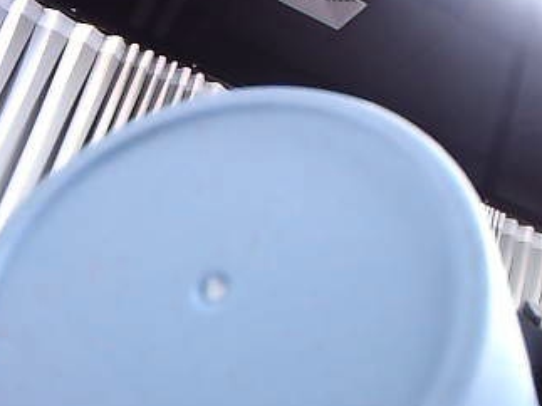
1. Need depth of the surface at x=271, y=314 from the camera. No need to be exact.
About 8 centimetres from the camera.
2. How far does the surface at x=510, y=356 lie from the point of view of this shot? No need to be exact.
It's about 8 centimetres away.
3. Estimate how far from the lens the surface at x=420, y=203 is. No need to be exact.
Maybe 9 centimetres.
4. Need depth of the surface at x=247, y=114 from the camera. No need to be exact.
Somewhere near 10 centimetres.
5. Find the distance between the surface at x=515, y=343 and the camera. No need to be exact.
9 centimetres or so.
6. Is the separation between the surface at x=453, y=185 and the camera under 6.1 centimetres? Return a boolean.
False
7. depth of the surface at x=42, y=193
No need to be exact.
Maybe 10 centimetres.
